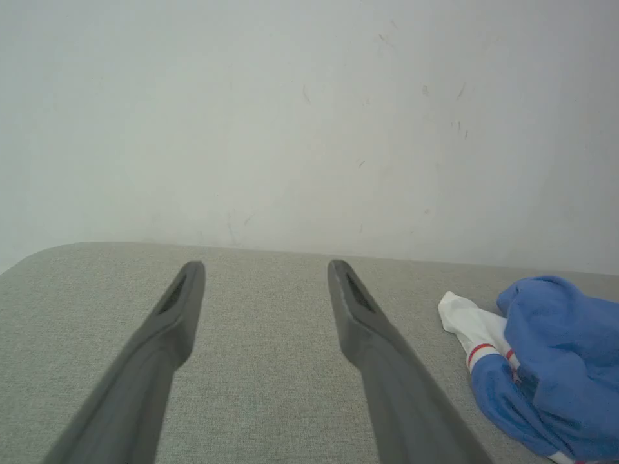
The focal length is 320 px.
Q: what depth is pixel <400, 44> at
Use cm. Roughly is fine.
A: 52cm.
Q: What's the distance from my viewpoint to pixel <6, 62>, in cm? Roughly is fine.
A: 45cm.
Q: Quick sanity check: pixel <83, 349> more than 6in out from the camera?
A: Yes.
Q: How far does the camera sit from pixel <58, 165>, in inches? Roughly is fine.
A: 21in.
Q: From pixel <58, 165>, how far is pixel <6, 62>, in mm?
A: 178mm.
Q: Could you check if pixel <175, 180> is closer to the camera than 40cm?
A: No.
